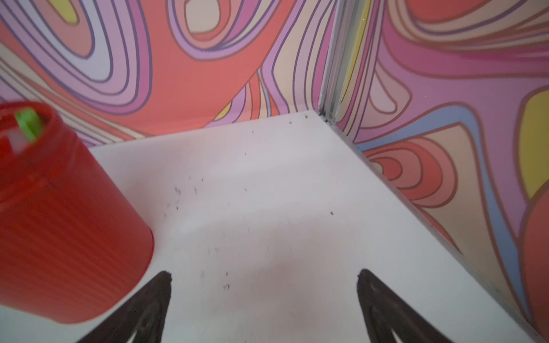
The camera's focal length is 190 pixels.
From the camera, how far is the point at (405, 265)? 8.5 in
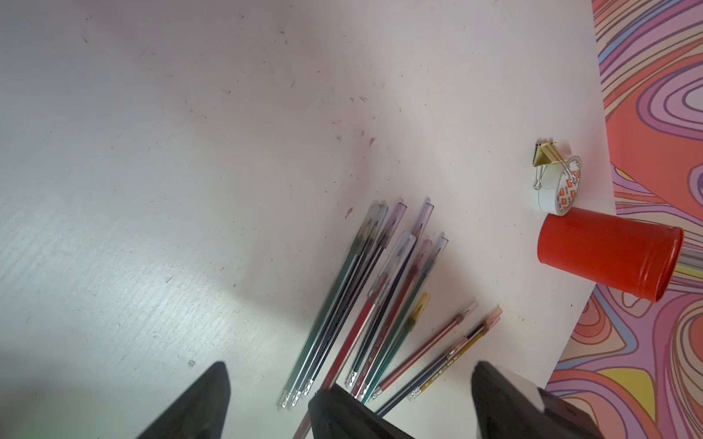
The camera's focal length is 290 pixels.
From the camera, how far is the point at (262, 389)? 10.4 in
